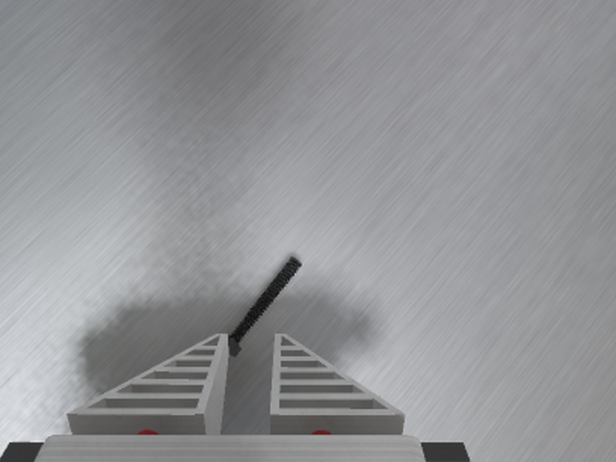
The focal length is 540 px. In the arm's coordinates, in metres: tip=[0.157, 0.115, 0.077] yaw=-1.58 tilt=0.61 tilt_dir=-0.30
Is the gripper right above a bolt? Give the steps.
Bolt: pixel (261, 304)
Spot straight below the gripper: (241, 339)
Error right in the picture ≈ 0.007 m
Error up in the picture ≈ 0.012 m
Picture right, in the arm's axes = (cos(yaw), sin(yaw)) = (cos(-1.58), sin(-1.58)) = (-0.009, -1.000)
Picture up, in the arm's axes = (-sin(yaw), cos(yaw)) = (1.000, -0.009)
Move = error right * picture right + error up * picture up = 0.007 * (-0.009, -1.000) + 0.012 * (1.000, -0.009) = (0.012, -0.007) m
New position = tip + move = (0.157, 0.115) + (0.012, -0.007) = (0.169, 0.108) m
Distance to move = sqrt(0.012^2 + (-0.007)^2) = 0.014 m
Lined up (within 0.02 m)? 0.014 < 0.02, so yes
